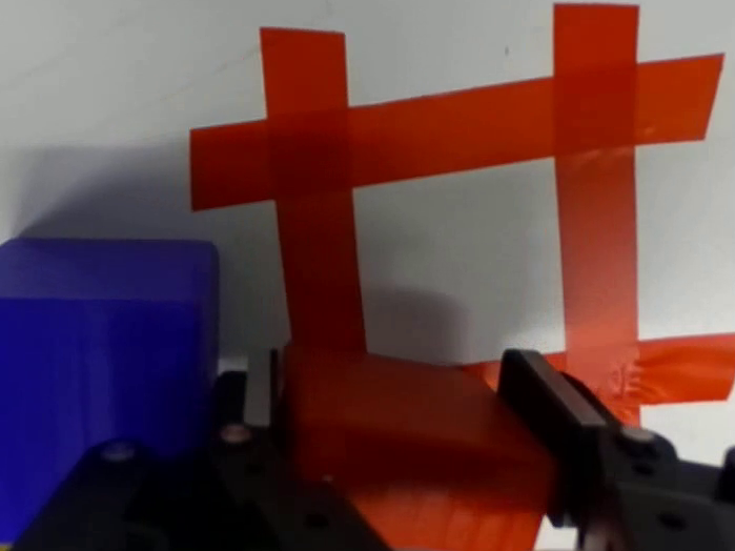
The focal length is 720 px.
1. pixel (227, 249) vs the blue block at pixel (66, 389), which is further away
Pixel (227, 249).
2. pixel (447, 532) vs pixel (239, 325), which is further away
Pixel (239, 325).
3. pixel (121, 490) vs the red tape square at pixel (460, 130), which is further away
The red tape square at pixel (460, 130).
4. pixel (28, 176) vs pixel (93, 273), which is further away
Pixel (28, 176).
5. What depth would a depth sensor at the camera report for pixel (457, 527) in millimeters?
139mm.
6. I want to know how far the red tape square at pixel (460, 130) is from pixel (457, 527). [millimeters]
86mm.
